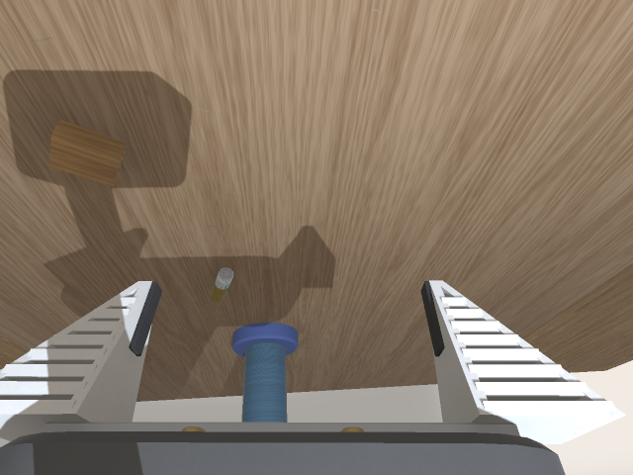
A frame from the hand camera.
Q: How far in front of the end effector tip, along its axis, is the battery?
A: 126 mm
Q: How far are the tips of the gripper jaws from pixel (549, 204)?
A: 279 mm
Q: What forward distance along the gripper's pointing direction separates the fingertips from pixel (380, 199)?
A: 141 mm
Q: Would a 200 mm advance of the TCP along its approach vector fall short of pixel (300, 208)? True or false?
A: false
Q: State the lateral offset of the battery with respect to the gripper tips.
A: 83 mm left
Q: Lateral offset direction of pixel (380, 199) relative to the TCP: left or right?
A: right
